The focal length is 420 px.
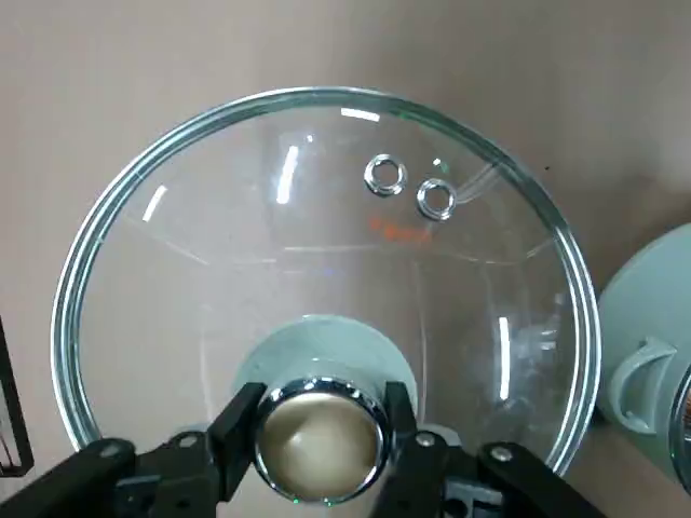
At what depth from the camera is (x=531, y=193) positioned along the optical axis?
0.606 feet

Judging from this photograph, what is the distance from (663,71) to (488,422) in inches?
14.02

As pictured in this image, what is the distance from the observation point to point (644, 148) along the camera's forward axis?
379 mm

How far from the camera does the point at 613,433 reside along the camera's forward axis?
461mm

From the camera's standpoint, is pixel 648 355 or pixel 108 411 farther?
pixel 108 411

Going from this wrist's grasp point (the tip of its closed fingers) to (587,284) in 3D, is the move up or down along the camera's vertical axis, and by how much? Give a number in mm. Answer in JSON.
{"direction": "up", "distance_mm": 42}

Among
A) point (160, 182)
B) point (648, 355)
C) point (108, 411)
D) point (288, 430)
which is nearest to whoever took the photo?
point (288, 430)

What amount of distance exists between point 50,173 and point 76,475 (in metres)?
0.384

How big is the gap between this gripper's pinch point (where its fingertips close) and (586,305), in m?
0.119

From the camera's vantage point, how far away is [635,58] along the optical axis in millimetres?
359

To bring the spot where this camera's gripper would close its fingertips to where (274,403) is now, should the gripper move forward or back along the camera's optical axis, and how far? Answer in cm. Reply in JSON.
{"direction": "back", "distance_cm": 3.4}

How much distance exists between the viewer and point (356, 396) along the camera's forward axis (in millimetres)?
122

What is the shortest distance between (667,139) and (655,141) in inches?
0.41

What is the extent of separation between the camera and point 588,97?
1.204ft

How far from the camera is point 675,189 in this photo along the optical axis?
38.9 cm

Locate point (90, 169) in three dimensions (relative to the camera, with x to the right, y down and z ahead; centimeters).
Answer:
(-23.6, -8.7, 38.1)

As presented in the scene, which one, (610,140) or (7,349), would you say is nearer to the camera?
(610,140)

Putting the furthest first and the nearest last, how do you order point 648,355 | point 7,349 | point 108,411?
1. point 7,349
2. point 108,411
3. point 648,355

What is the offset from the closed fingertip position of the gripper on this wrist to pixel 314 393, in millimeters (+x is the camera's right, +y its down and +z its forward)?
(-1, -13, -35)

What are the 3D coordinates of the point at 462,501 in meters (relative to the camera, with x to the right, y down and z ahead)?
(0.027, 0.055, 0.097)

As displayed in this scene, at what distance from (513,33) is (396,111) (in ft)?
0.818

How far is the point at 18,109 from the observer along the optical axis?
1.205 ft

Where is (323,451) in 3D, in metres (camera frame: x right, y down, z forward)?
(-0.007, 0.055, 0.122)

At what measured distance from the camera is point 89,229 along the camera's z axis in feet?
0.564

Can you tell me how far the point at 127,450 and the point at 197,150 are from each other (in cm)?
15.8

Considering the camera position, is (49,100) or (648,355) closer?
(648,355)

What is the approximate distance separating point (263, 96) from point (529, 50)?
0.288 meters
